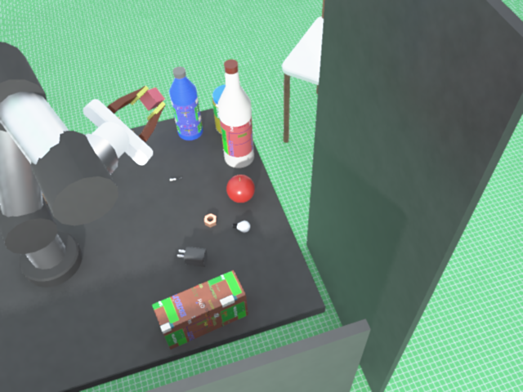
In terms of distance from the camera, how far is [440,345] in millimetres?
2025

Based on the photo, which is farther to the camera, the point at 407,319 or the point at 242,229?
the point at 407,319

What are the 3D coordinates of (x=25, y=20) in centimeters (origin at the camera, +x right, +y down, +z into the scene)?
(-142.6, -106.1, 329.5)

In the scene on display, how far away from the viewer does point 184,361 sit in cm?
201.4

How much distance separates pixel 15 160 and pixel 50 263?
0.31 metres

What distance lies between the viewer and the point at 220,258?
1.22m

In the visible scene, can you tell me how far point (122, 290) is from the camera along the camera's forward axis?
1.18 m

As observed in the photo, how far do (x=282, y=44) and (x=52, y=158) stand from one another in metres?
2.48

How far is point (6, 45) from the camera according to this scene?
86.6cm

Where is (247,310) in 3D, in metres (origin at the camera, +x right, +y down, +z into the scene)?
(-0.029, 0.236, 1.119)

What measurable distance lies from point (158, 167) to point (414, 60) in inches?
26.91

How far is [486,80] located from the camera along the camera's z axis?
2.699 ft

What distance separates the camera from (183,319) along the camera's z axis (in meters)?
1.03

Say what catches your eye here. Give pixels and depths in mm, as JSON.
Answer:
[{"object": "box", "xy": [201, 309], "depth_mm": 1045}]

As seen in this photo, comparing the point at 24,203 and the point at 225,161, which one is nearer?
the point at 24,203

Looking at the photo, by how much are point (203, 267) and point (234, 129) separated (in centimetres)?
32.5

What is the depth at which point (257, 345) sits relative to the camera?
2044 millimetres

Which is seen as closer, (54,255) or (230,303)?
(230,303)
